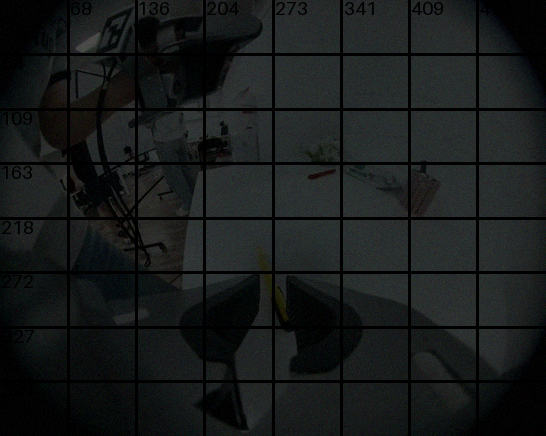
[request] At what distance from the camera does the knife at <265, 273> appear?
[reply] Around 5.3 inches.
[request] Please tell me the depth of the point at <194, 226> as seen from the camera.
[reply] Around 8.1 inches.
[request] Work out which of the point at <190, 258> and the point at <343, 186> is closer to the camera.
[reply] The point at <190, 258>.
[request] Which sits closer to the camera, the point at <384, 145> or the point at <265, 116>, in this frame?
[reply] The point at <384, 145>.
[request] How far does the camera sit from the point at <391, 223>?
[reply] Around 8.1 inches.
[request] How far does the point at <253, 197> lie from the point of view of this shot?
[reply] Around 11.2 inches.
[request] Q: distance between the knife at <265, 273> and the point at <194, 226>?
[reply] Around 6.2 inches.
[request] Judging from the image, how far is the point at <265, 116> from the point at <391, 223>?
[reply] Around 52.4 inches.
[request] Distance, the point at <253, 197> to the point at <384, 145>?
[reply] Around 18.5 inches.
